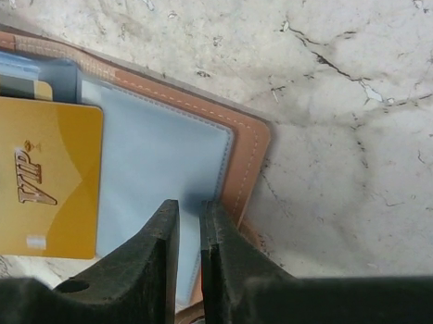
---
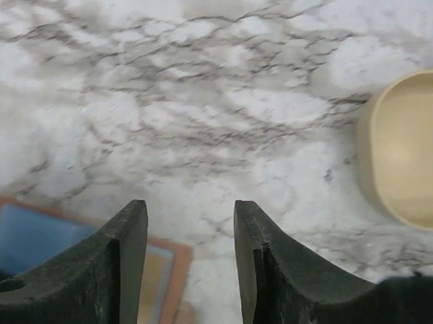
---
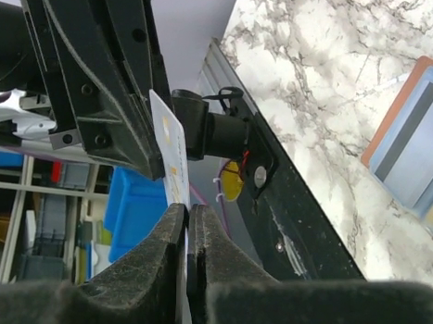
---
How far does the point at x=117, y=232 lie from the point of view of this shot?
About 90.5 centimetres
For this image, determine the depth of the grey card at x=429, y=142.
About 29.5 centimetres
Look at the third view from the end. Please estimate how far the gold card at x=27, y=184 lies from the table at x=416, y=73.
About 14.7 centimetres
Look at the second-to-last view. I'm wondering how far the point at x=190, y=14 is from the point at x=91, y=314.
About 26.4 centimetres
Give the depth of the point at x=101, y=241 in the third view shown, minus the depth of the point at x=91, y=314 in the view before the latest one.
239.6 centimetres
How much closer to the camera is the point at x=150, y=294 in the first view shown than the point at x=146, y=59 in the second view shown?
22.4 centimetres
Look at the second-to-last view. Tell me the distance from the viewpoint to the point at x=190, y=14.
About 30.1 centimetres
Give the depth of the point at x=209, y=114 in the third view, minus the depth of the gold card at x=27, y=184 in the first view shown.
40.0 centimetres
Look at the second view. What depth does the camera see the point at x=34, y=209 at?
About 29.9 centimetres
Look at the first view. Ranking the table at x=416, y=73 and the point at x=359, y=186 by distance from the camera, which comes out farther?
The point at x=359, y=186
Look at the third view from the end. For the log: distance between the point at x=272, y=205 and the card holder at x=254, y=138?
About 2.8 centimetres
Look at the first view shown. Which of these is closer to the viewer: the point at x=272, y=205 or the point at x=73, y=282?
The point at x=73, y=282
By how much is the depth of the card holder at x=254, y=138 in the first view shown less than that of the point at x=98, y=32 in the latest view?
7.2 centimetres
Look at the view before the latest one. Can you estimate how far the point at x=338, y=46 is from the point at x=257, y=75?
About 6.4 centimetres
